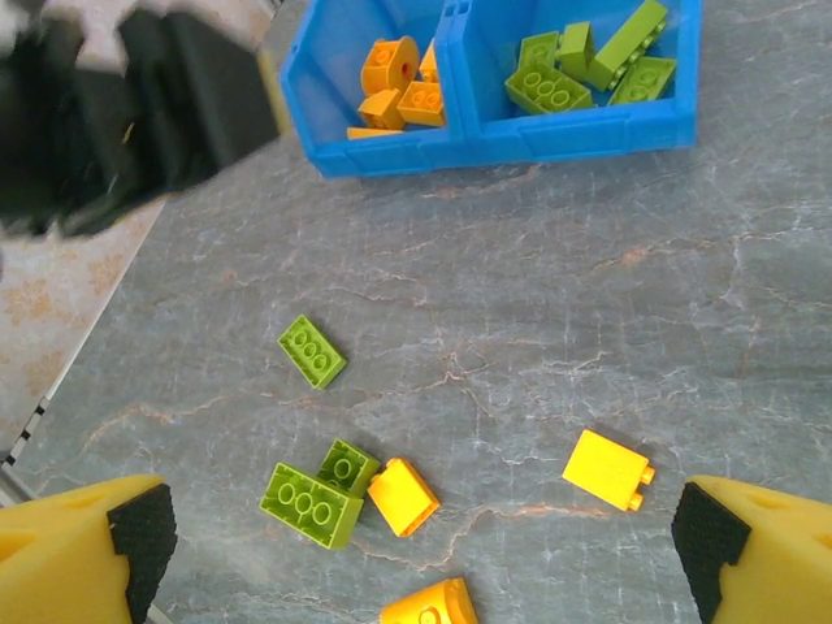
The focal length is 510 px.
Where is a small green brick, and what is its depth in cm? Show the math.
Location: (302, 341)
Edges: (297, 366), (325, 339)
Size in pixels = √((325 − 297)² + (366 − 339)²) = 39 px
Real size ≈ 3.3 cm
Distance = focal length × real size ÷ size in pixels = 510 × 3.3 ÷ 39 = 43.2 cm
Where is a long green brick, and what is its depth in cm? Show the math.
Location: (645, 25)
Edges: (615, 34), (640, 56)
Size in pixels = √((640 − 615)² + (56 − 34)²) = 33 px
Real size ≈ 2.4 cm
Distance = focal length × real size ÷ size in pixels = 510 × 2.4 ÷ 33 = 37.1 cm
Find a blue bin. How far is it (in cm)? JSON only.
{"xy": [477, 33], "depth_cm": 35.9}
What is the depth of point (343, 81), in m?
0.471
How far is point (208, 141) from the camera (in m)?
0.184
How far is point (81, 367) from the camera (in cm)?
55.8
